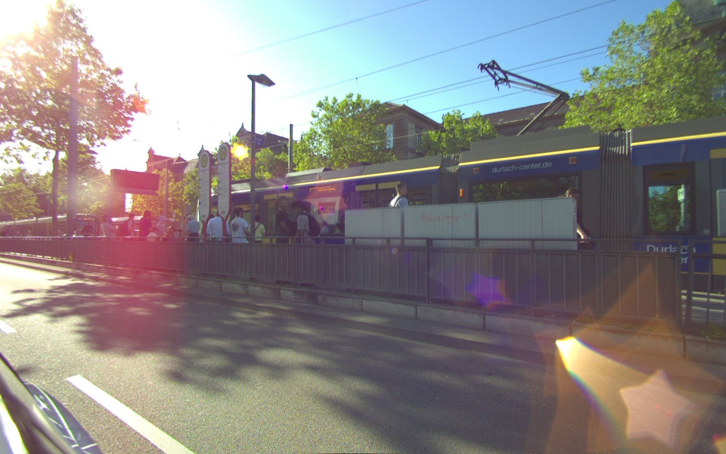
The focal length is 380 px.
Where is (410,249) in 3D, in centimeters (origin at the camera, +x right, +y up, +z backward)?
(80, -35, -568)

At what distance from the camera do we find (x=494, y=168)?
28.2 feet

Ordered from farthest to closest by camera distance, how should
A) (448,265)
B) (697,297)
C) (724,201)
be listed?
(448,265), (724,201), (697,297)

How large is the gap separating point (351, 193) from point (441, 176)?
2.99m

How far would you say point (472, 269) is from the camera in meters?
5.14

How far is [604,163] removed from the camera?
7384 millimetres

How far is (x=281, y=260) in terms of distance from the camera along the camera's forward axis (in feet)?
24.5

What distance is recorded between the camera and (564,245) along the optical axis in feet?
14.9

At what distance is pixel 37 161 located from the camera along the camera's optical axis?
20491 millimetres

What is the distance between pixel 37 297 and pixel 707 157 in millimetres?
14094

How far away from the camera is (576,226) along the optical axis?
447 cm

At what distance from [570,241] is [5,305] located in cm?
1078

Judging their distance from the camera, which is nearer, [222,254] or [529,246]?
[529,246]

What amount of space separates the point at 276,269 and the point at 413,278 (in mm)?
3066

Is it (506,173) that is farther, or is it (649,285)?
(506,173)

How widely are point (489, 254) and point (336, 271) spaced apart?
2.67 m

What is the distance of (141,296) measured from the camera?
8.81 m

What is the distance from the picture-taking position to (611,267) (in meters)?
4.19

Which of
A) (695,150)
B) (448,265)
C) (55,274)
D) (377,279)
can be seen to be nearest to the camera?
(448,265)

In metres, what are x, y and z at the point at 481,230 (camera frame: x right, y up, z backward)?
(1.74, -0.06, -5.28)

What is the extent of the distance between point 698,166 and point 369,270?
593 centimetres

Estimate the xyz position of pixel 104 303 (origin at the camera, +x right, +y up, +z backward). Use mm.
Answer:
(-5366, -1602, -8018)

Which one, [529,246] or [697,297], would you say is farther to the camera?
[529,246]
